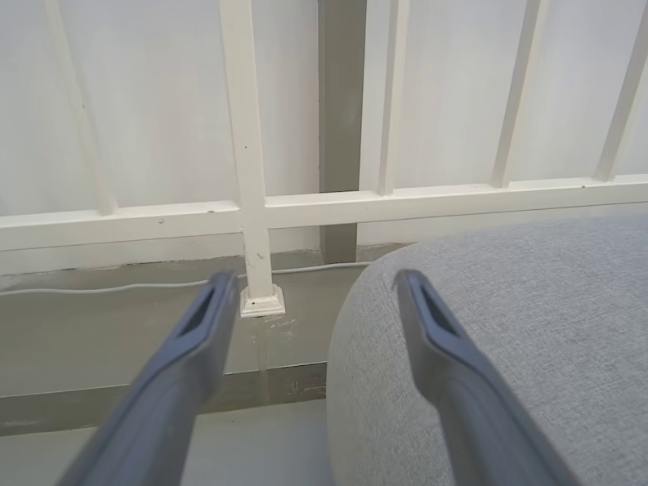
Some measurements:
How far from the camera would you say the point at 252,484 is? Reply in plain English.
475 mm.
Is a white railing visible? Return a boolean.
true
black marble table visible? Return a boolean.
false
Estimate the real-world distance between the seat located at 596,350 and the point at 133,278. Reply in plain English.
Around 747 mm, point to point.
